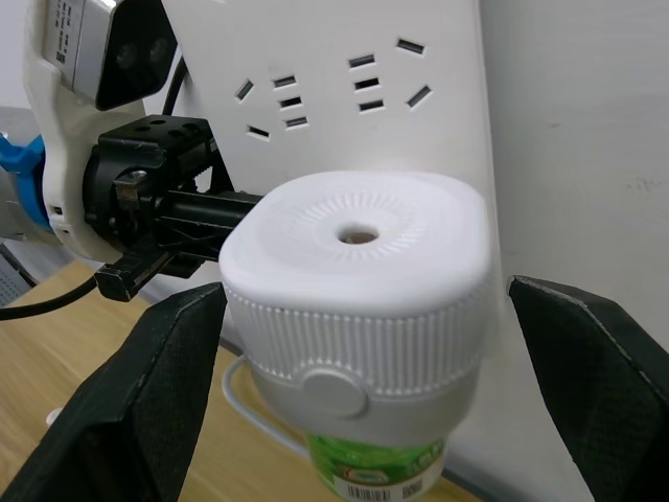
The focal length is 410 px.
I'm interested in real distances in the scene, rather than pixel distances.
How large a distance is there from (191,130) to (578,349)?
0.145m

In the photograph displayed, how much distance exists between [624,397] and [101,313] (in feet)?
1.815

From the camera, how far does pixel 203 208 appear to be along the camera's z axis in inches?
5.33

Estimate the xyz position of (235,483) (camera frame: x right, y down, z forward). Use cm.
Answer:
(-8.1, 18.8, 33.0)

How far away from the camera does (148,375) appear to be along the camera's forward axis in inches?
2.47

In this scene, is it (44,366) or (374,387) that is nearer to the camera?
(374,387)

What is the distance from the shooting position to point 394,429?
3.30 inches

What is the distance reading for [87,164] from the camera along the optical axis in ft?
0.490

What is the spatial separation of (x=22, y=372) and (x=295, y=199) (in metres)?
0.504

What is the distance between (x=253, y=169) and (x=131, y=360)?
3.33 inches

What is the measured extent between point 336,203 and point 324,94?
1.33 inches

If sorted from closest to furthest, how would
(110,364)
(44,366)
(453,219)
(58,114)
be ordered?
(110,364) < (453,219) < (58,114) < (44,366)

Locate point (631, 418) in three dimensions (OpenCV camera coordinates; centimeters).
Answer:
(4.7, 2.6, 6.3)

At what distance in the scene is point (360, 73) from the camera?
106mm

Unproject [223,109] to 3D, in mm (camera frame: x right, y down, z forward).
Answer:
(-36, -46, 129)

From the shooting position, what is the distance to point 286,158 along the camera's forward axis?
0.128 m

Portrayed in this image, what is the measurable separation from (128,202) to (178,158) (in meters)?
0.023

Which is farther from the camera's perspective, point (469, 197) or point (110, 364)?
point (469, 197)

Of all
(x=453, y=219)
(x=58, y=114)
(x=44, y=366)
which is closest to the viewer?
(x=453, y=219)

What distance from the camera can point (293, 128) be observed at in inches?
4.79

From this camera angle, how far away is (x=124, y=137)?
0.145 metres

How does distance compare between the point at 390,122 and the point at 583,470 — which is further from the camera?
the point at 390,122

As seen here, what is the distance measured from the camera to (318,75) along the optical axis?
11.0 centimetres
